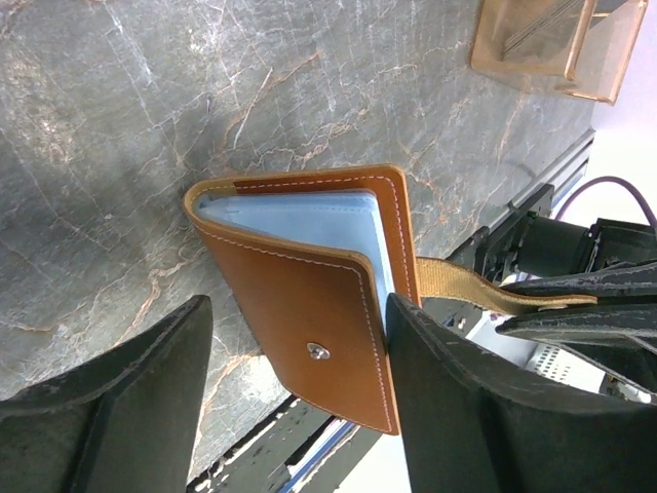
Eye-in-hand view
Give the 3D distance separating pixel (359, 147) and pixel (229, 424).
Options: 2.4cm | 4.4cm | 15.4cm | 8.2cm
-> 15.4cm
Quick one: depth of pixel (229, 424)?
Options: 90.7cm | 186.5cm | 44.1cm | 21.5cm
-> 21.5cm
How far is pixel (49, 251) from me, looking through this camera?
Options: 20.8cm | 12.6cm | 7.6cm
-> 12.6cm
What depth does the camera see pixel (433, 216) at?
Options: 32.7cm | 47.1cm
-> 32.7cm
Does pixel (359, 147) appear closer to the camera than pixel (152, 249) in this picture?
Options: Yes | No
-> No
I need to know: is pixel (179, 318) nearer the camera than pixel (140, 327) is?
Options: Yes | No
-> Yes
